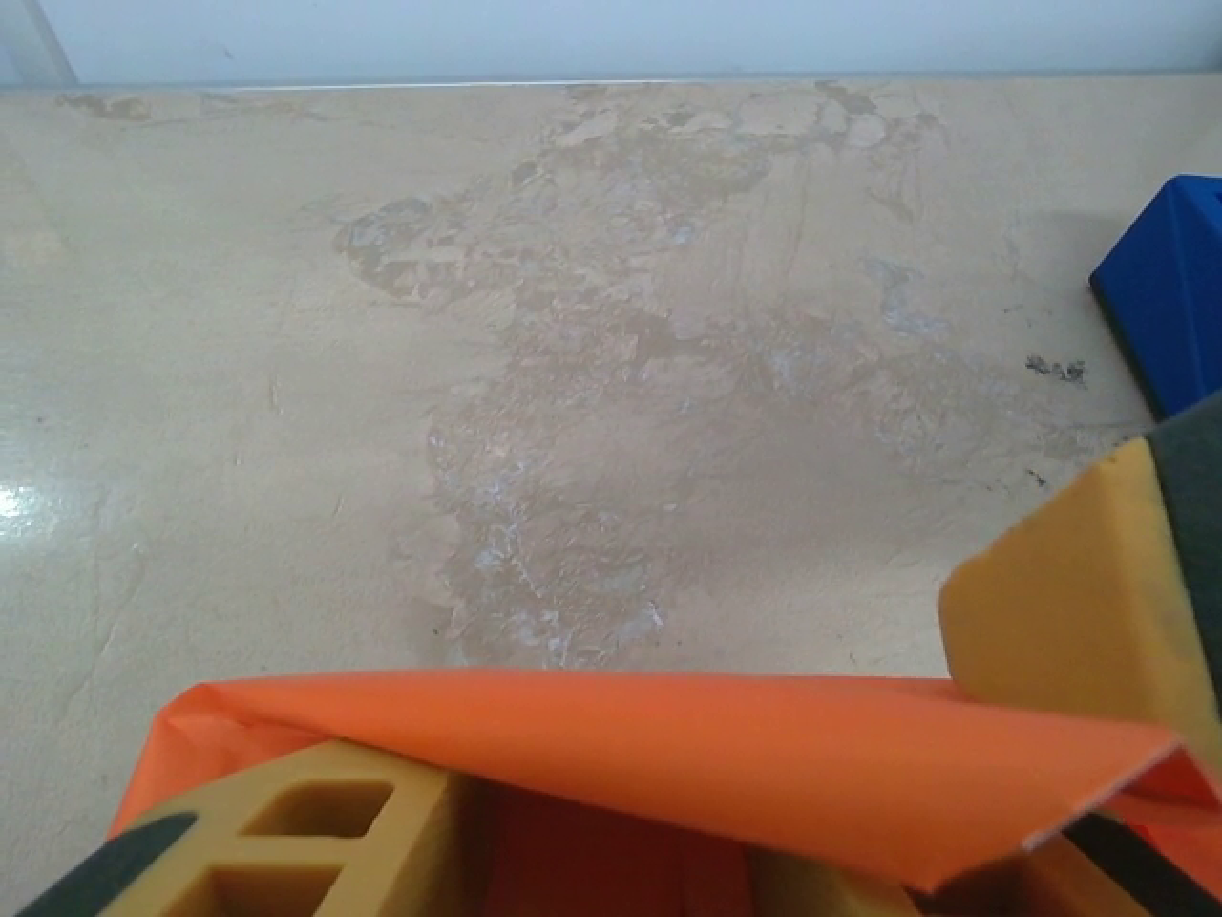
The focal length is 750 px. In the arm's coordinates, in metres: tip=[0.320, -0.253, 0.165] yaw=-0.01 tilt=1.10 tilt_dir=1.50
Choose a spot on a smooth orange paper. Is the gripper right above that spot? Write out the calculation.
Smooth orange paper: pixel (892, 778)
Spot straight below the gripper: (609, 725)
Gap right in the image ~ 0.015 m
Gap up in the image ~ -0.015 m
Image right, in the arm's axes = (cos(yaw), sin(yaw)) = (cos(-0.01), sin(-0.01)) = (1.000, -0.010)
Image up, in the arm's axes = (-sin(yaw), cos(yaw)) = (0.010, 1.000)
Move = gap right * image right + gap up * image up = 0.015 * (1.000, -0.010) + (-0.015) * (0.010, 1.000) = (0.015, -0.015) m
Goal = tip + move = (0.320, -0.253) + (0.015, -0.015) = (0.335, -0.268) m
Length of the move = sqrt(0.015**2 + (-0.015)**2) = 0.021 m
Lined up (within 0.02 m)? 0.021 >= 0.02, so no
